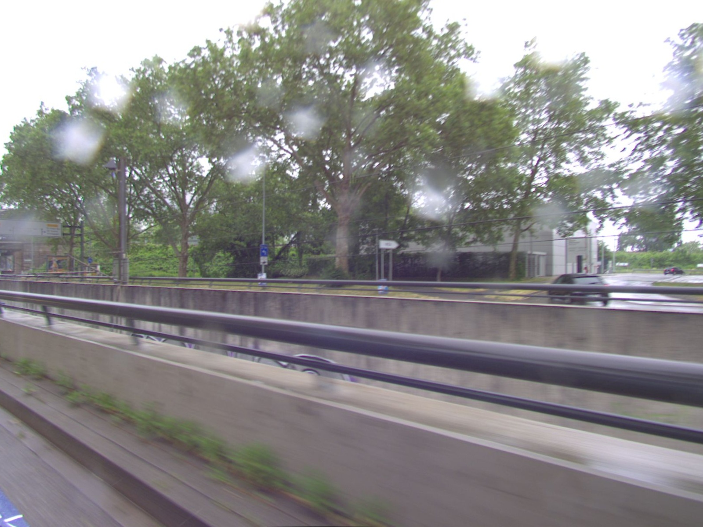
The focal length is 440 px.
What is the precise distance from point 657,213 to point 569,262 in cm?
1673

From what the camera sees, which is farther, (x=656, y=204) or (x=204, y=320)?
(x=656, y=204)

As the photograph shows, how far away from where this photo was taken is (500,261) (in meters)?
41.6

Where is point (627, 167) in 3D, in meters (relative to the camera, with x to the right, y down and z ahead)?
(21.16, -7.22, 35.09)

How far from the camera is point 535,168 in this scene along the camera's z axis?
3563 cm

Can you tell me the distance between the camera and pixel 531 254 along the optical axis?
40.1 metres

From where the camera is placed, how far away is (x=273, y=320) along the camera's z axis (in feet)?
45.8

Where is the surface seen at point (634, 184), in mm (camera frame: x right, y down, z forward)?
(19630, -5358, 31818)

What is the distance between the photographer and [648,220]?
29.2 metres

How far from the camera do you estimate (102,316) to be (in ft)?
72.5

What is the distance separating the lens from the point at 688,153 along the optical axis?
2564cm

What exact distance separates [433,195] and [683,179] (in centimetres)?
1765

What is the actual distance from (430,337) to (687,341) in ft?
15.5

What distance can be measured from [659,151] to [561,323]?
102 ft

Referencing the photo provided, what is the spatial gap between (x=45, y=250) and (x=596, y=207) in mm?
83125

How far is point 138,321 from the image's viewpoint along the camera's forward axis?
1955cm

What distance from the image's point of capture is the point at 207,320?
53.1 ft

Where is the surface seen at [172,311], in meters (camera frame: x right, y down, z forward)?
(-7.41, 1.92, 17.74)

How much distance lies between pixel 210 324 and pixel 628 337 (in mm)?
12995

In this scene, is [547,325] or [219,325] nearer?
[547,325]

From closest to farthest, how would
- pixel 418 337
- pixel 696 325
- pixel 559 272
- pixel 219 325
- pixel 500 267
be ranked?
1. pixel 696 325
2. pixel 418 337
3. pixel 219 325
4. pixel 500 267
5. pixel 559 272

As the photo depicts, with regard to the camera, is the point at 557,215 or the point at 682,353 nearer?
the point at 682,353

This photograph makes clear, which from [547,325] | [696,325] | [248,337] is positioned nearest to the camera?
[696,325]
